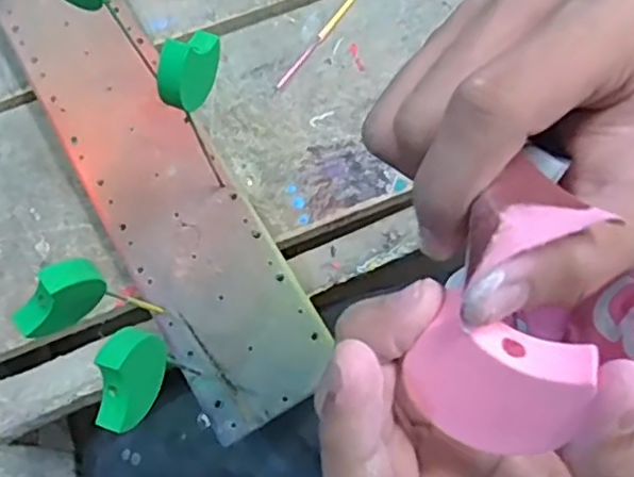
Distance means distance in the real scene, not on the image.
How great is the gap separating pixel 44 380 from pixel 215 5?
29.9 centimetres

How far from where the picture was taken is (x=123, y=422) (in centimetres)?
28.3

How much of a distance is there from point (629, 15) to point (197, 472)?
418 mm

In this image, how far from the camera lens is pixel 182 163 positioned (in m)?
0.445

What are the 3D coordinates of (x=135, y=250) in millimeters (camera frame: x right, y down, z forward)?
(-116, 8, 425)

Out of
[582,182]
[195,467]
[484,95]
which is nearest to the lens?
[484,95]

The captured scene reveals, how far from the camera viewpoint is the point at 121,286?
43.8 cm

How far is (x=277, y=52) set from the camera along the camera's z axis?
498 millimetres

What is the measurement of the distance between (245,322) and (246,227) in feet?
0.201

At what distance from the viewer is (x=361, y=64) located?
490 mm

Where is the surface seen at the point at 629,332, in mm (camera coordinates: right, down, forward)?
(185, 56, 393)

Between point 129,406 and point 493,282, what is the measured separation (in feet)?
0.649

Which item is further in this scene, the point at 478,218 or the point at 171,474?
the point at 171,474

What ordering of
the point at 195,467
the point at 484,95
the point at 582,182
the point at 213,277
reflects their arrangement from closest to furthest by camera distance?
the point at 484,95
the point at 582,182
the point at 213,277
the point at 195,467

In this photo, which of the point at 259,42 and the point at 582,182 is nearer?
the point at 582,182

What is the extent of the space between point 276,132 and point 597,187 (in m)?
0.328

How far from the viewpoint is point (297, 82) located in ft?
1.592

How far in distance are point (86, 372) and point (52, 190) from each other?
12.8 cm

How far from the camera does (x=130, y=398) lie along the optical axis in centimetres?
28.5

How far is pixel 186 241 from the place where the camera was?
0.426 meters

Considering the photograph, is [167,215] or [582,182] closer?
[582,182]

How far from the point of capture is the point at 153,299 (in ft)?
1.355

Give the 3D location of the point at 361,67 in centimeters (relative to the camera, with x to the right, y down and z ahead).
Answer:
(3.2, -12.6, 48.9)
